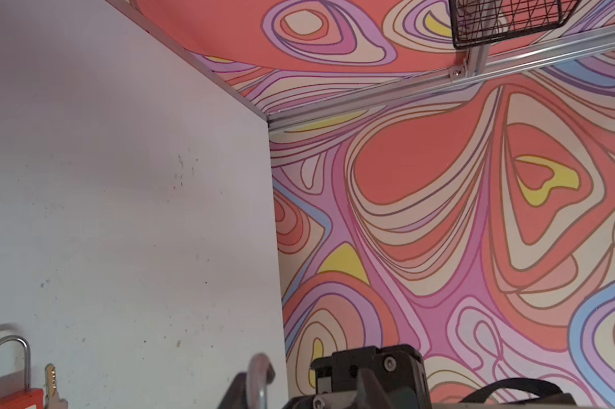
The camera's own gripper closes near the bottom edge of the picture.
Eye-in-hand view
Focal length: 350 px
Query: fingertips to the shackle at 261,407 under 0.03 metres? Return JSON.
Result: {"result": true}
